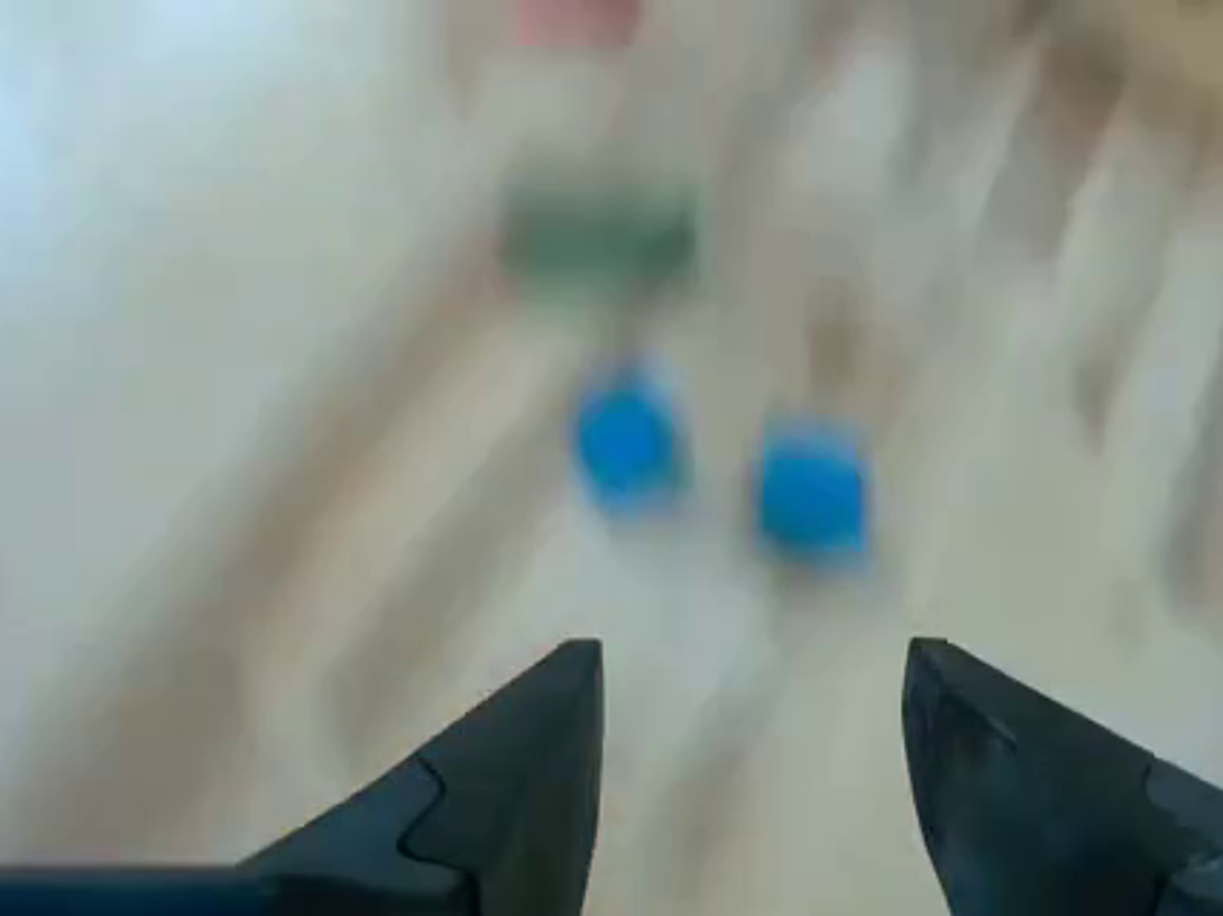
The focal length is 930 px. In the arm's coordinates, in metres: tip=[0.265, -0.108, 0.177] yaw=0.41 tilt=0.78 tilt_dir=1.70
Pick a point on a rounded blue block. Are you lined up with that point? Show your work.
Rounded blue block: pixel (816, 483)
Going straight down, the gripper lands at: (546, 823)
Gap right in the picture ≈ 0.084 m
Gap up in the picture ≈ 0.113 m
Picture right, in the arm's axes = (cos(yaw), sin(yaw)) = (cos(0.41), sin(0.41)) = (0.917, 0.399)
Picture up, in the arm's axes = (-sin(yaw), cos(yaw)) = (-0.399, 0.917)
Move = gap right × picture right + gap up × picture up = 0.084 × (0.917, 0.399) + 0.113 × (-0.399, 0.917) = (0.032, 0.137) m
New position = tip + move = (0.265, -0.108) + (0.032, 0.137) = (0.297, 0.029) m
Length of the move = √(0.032² + 0.137²) = 0.141 m
Lined up (within 0.02 m)? 0.141 ≥ 0.02, so no
